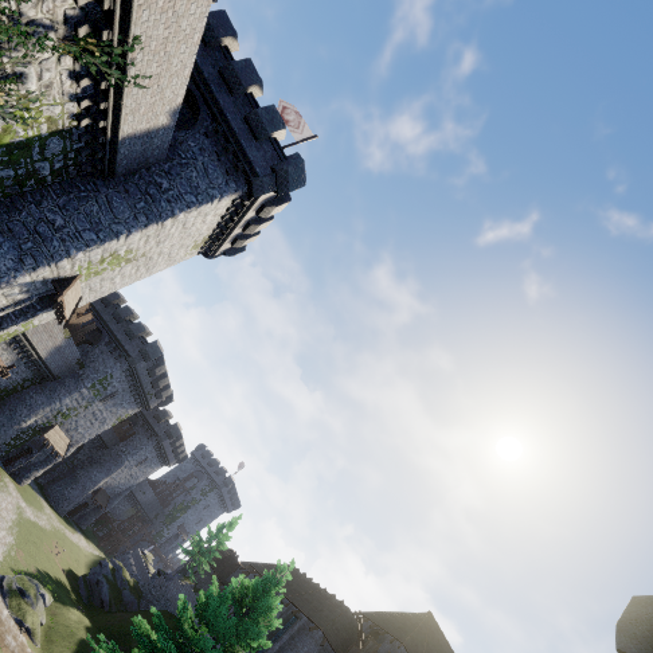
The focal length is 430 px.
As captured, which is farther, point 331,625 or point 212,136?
point 331,625

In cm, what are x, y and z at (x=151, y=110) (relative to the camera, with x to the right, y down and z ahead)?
(-654, -790, 1614)

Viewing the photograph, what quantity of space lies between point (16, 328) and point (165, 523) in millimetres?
63352

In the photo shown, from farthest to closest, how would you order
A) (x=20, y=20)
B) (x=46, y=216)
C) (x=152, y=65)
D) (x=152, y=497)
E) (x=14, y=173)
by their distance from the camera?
(x=152, y=497)
(x=46, y=216)
(x=14, y=173)
(x=152, y=65)
(x=20, y=20)

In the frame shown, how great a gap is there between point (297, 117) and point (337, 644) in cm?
3757

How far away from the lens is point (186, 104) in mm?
22724

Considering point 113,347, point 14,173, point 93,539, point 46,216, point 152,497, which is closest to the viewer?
point 14,173

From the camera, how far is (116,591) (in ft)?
122

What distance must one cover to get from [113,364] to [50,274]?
79.3 feet

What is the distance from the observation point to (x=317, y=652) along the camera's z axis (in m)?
30.8

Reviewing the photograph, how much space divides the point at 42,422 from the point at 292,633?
28.5 meters

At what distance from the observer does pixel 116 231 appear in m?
18.8

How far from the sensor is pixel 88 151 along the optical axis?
16.8m

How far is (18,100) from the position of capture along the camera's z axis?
12.2 m

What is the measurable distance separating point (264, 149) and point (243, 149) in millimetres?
1140

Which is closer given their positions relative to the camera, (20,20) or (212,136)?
(20,20)

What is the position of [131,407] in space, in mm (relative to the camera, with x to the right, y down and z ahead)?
(-21828, 9127, 45950)

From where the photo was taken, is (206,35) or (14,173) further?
(206,35)

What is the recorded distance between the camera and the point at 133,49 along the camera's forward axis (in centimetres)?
1274

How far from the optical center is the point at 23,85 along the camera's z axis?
40.6ft

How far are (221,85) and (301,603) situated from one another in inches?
1500

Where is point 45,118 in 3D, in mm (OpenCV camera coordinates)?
(-9284, -6764, 14104)

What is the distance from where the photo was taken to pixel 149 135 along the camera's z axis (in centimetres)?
1758
